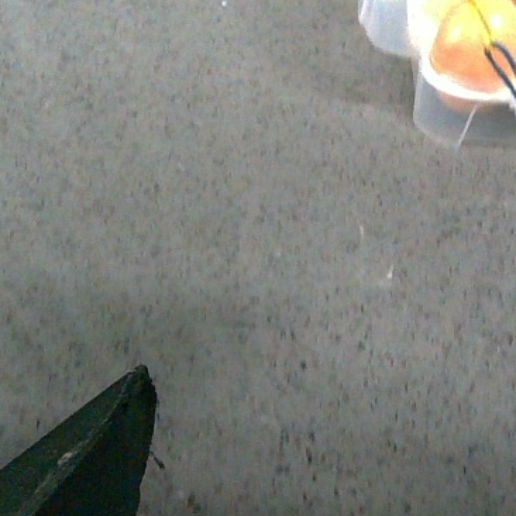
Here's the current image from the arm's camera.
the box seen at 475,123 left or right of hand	Right.
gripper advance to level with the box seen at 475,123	18.3 cm.
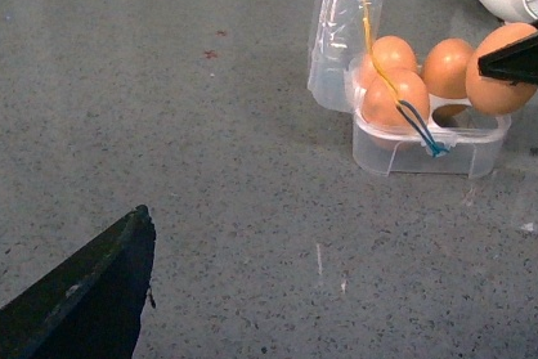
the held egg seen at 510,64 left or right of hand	Right.
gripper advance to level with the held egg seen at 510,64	17.9 cm.
